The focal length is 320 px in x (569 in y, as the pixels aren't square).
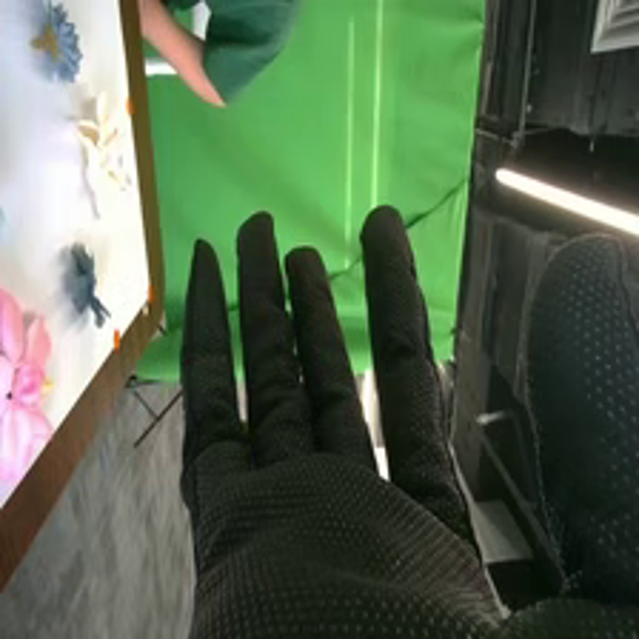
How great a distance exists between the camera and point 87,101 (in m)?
0.304

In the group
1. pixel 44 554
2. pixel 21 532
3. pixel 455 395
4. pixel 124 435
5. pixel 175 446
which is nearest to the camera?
pixel 21 532

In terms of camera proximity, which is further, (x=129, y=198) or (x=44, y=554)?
(x=44, y=554)

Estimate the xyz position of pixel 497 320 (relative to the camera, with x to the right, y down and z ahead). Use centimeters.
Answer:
(141.7, 1.7, 259.4)

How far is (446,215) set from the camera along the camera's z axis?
1530 millimetres

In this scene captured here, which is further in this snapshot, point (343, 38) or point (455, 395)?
point (455, 395)

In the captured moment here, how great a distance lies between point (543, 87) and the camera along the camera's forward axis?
6.892 feet

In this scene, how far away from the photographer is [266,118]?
1.315 m

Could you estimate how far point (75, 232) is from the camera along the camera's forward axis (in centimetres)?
28.5

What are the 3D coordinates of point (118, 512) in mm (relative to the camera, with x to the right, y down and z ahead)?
(-1007, 541, 1576)

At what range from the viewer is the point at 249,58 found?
78.5 cm

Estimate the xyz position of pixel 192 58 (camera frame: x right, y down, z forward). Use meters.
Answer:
(-0.313, -0.351, 0.772)

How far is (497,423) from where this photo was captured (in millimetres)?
2726

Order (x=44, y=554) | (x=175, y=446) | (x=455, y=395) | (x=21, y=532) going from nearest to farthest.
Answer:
1. (x=21, y=532)
2. (x=44, y=554)
3. (x=175, y=446)
4. (x=455, y=395)

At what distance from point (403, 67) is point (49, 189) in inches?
51.63

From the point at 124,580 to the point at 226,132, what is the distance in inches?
52.75

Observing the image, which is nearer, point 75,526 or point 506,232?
point 75,526

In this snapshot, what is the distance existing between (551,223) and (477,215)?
0.651 meters

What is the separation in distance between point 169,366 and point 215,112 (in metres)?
0.676

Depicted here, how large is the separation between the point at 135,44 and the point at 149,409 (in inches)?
70.20

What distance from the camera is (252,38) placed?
772 millimetres

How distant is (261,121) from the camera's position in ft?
4.318

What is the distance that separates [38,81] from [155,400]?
1.978 metres
